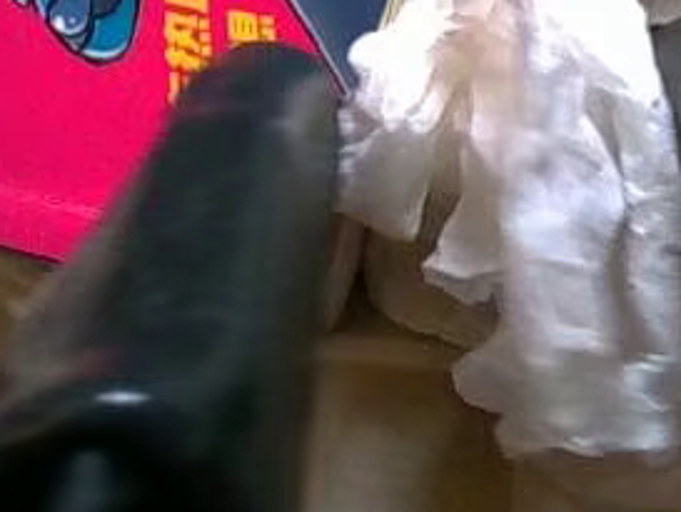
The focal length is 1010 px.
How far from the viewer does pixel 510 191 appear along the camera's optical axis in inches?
3.22

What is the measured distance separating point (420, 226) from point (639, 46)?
0.027 meters

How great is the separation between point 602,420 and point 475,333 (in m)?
0.019

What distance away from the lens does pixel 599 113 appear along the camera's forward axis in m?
0.083

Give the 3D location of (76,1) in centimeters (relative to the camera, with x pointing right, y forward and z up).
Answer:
(-2.6, 10.4, 2.6)

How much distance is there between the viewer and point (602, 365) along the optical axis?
80 millimetres

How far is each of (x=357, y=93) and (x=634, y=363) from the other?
0.037 m

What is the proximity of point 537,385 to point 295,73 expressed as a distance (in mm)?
35

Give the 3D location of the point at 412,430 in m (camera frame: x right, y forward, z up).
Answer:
(0.008, 0.106, -0.018)

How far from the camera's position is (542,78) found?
0.271ft

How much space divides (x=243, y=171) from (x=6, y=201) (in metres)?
0.042

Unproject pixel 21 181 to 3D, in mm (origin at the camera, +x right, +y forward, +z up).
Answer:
(-32, 105, 8)

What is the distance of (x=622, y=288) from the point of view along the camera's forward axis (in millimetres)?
79

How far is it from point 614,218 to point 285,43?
0.119 feet

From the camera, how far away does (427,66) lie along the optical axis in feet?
0.298

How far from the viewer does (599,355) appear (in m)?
0.080

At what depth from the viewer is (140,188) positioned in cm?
7.3

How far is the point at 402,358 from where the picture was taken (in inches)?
4.04
